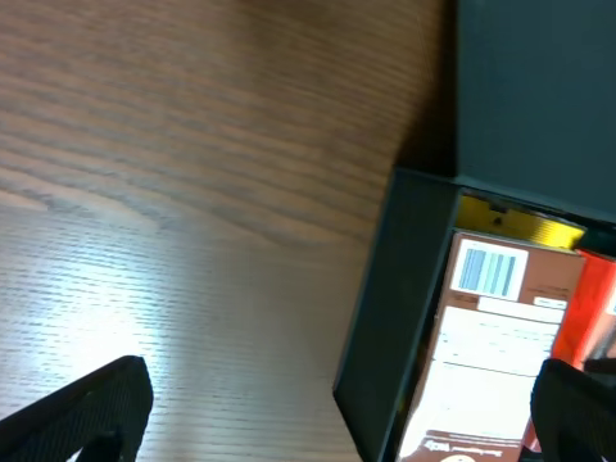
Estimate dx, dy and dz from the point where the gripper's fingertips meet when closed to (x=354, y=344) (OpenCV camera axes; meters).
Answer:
(0.029, 0.050, 0.211)

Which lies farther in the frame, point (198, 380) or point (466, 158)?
point (198, 380)

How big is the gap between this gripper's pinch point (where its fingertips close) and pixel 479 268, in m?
0.16

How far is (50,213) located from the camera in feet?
0.82

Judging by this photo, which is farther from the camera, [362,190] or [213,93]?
[362,190]

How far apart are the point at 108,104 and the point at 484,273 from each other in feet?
0.76

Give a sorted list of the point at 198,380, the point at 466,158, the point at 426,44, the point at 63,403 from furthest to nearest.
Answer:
the point at 198,380 → the point at 426,44 → the point at 466,158 → the point at 63,403

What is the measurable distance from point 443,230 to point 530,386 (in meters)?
0.11

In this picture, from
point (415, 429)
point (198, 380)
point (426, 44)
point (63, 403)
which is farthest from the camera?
point (198, 380)

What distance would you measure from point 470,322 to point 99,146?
23.4 centimetres

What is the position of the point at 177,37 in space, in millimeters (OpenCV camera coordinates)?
(-74, -110, 242)

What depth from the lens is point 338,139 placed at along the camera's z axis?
0.905ft

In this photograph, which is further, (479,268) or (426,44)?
(426,44)

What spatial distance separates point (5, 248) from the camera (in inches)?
9.87

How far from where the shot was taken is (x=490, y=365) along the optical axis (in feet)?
0.77

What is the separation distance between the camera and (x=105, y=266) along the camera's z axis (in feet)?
0.87

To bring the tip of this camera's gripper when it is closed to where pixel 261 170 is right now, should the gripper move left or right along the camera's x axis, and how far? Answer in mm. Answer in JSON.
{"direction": "left", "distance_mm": 36}

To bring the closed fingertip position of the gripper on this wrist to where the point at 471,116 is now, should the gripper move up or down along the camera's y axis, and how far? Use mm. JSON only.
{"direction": "up", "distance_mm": 97}

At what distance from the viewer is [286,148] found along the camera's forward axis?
0.27m

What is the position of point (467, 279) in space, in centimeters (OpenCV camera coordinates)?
(8.8, 2.7, 22.3)

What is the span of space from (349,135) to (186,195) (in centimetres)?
11.2

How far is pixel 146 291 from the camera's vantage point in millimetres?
274

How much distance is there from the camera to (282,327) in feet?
0.99

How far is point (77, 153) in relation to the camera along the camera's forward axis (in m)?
0.25

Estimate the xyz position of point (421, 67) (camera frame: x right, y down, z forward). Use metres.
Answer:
(0.077, -0.110, 0.276)

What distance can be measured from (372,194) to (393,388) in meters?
0.13

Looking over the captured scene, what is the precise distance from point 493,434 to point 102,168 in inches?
11.19
